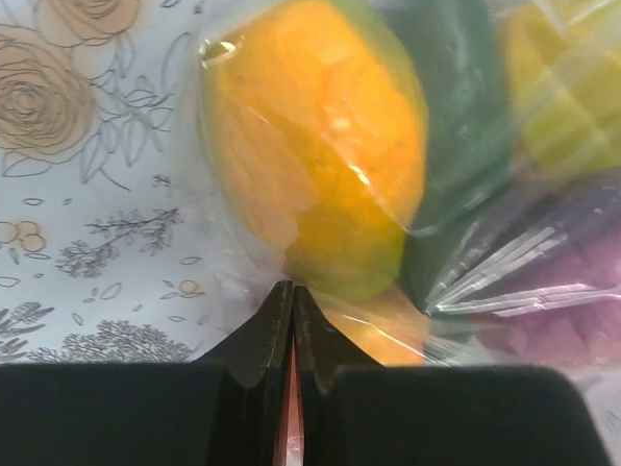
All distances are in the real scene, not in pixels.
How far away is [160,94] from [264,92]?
0.039 meters

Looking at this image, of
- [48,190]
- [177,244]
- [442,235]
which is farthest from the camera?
[442,235]

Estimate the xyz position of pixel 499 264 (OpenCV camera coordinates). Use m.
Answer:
(0.087, 0.015, 0.191)

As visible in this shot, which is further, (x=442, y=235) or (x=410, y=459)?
(x=442, y=235)

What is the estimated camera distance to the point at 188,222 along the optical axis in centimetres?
16.4

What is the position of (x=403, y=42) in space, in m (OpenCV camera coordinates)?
(0.033, -0.067, 0.146)

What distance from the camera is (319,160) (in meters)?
0.129

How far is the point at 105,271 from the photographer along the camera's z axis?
0.165 metres

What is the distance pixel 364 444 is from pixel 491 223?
0.178m

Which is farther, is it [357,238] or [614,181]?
[614,181]

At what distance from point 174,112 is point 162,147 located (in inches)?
0.54

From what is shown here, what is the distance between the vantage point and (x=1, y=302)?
15.9cm

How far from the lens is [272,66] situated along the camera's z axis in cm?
12.1

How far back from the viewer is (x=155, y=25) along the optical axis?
0.126 m

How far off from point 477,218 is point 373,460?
17.6 centimetres

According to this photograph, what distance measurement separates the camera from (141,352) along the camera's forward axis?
19.2 centimetres

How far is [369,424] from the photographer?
0.030 metres
